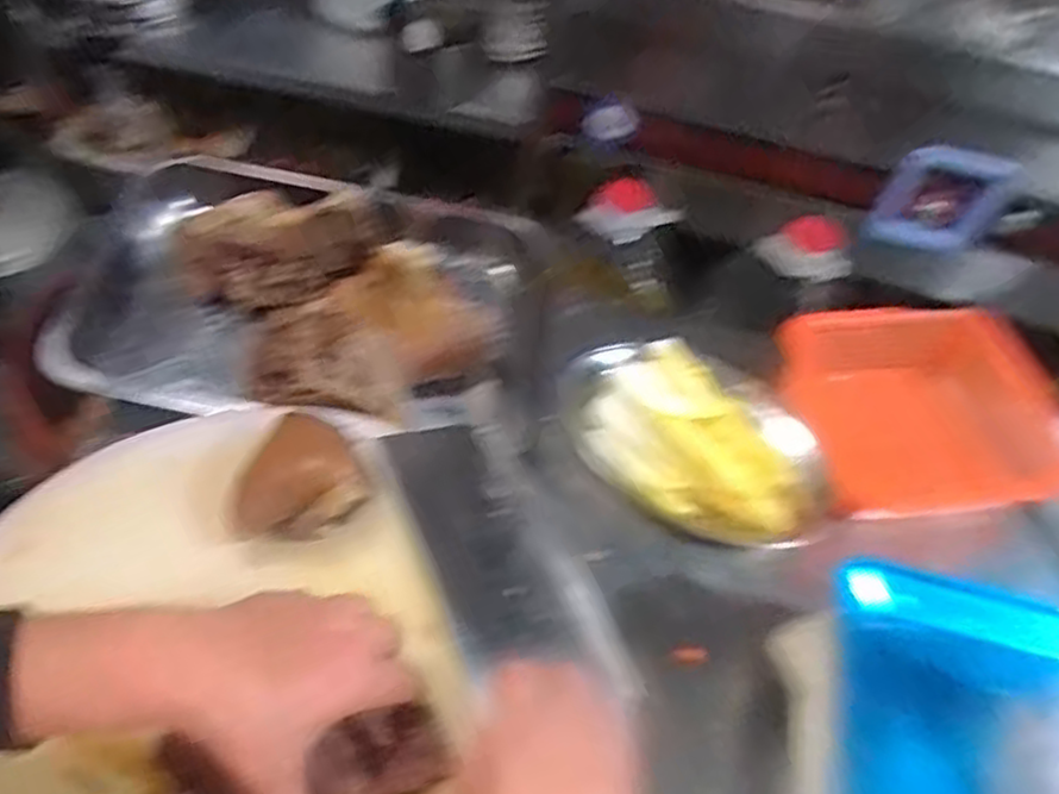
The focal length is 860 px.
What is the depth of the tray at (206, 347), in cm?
68.5
